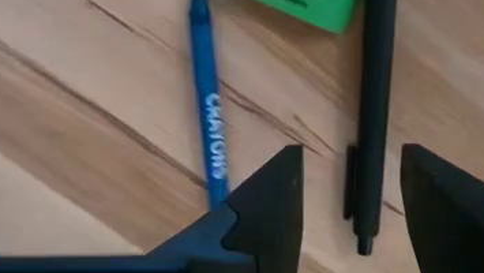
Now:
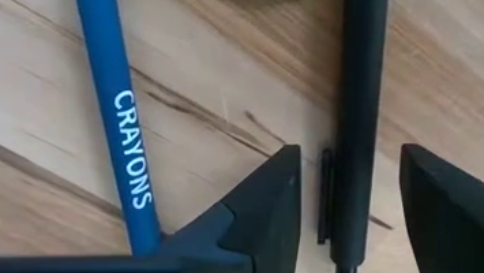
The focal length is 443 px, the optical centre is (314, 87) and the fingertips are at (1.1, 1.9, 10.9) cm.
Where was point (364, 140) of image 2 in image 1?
[377, 140]
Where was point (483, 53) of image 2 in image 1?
[474, 82]
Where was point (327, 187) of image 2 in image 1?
[352, 175]
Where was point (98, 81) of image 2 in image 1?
[198, 86]
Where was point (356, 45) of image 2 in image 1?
[373, 71]
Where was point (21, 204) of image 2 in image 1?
[139, 170]
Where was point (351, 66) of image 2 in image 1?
[368, 85]
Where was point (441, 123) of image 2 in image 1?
[441, 133]
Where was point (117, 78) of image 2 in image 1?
[212, 85]
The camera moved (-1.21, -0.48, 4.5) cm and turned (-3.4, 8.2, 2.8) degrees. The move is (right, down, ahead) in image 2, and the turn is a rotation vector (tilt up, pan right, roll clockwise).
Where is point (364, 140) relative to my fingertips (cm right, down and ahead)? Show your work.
In image 1: (377, 140)
Lens distortion: small
Corrected for the turn = (377, 140) rotated by (3.4, -8.2, -2.8) degrees = (315, 112)
Disparity in x = 315 − 364 = -49 px
Pixels from centre = 315 − 314 = 1 px
Depth = (focal length × move right − pixels from centre × move ahead) / disparity = (443 × (-1.21) − 1 × 4.5) / (-49) = (-536.03 − 4.5) / (-49) = -540.53 / (-49) = 11.0 cm
Right of the camera = (x − centre x) × depth / focal length = (364 − 314) × 11.0 / 443 = 1.2 cm
Down from the camera = (y − centre y) × depth / focal length = (140 − 87) × 11.0 / 443 = 1.3 cm
Offset = (right, down, depth) − fingertips = (1.2, 1.3, 11.0) − (1.1, 1.9, 10.9) = (0.1, -0.6, 0.1) cm
Would closing now pinch that exact spot? yes
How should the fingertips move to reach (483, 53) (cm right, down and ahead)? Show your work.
In image 1: (474, 82)
Lens distortion: small
Corrected for the turn = (474, 82) rotated by (3.4, -8.2, -2.8) degrees = (405, 50)
Disparity in x = 405 − 483 = -78 px
Pixels from centre = 405 − 314 = 91 px
Depth = (focal length × move right − pixels from centre × move ahead) / disparity = (443 × (-1.21) − 91 × 4.5) / (-78) = (-536.03 − 409.5) / (-78) = -945.53 / (-78) = 12.1 cm
Right of the camera = (x − centre x) × depth / focal length = (483 − 314) × 12.1 / 443 = 4.6 cm
Down from the camera = (y − centre y) × depth / focal length = (53 − 87) × 12.1 / 443 = -0.9 cm
Offset = (right, down, depth) − fingertips = (4.6, -0.9, 12.1) − (1.1, 1.9, 10.9) = (3.5, -2.8, 1.2) cm
Would closing now pinch that exact spot? no
